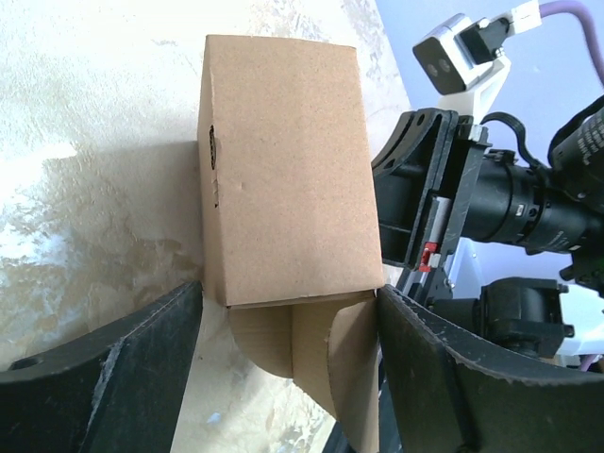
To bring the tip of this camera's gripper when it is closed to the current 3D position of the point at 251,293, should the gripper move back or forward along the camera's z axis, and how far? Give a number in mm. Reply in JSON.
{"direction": "back", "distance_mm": 30}

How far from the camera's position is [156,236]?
8.07 inches

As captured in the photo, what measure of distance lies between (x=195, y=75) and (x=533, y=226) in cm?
24.7

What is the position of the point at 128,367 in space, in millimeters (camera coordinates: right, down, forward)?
(-42, 33, 86)

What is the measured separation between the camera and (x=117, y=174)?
19.3cm

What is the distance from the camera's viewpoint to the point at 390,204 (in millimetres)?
235

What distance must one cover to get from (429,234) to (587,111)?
0.12 metres

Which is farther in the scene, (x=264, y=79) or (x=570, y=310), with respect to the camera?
(x=570, y=310)

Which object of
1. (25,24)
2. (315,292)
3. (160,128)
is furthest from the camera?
(160,128)

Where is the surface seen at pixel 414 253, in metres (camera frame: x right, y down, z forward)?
(0.067, 0.015, 0.232)

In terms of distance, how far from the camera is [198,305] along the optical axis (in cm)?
14.4

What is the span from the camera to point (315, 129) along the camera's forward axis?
0.14 m

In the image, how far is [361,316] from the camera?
0.13 m

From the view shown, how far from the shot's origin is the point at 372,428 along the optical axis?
13.5 centimetres

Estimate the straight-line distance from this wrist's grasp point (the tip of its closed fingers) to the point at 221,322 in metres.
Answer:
0.10

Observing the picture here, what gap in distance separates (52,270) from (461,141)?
0.22 meters

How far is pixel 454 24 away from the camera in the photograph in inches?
8.51

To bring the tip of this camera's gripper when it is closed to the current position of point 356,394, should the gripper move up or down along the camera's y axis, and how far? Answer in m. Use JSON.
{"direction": "down", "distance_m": 0.035}

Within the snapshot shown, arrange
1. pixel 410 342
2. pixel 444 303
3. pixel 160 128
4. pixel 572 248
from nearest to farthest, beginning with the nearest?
pixel 410 342 < pixel 160 128 < pixel 572 248 < pixel 444 303

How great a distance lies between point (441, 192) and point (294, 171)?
13.1 cm

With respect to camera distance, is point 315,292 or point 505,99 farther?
point 505,99

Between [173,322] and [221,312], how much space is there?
0.396 ft

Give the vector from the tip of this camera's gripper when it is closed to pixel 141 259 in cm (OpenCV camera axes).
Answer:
(-8.2, -0.9, 4.9)

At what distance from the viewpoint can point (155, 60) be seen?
8.70 inches

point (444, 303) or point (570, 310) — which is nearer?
point (570, 310)

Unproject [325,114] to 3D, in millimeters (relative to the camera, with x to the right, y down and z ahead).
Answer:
(6, -43, 138)
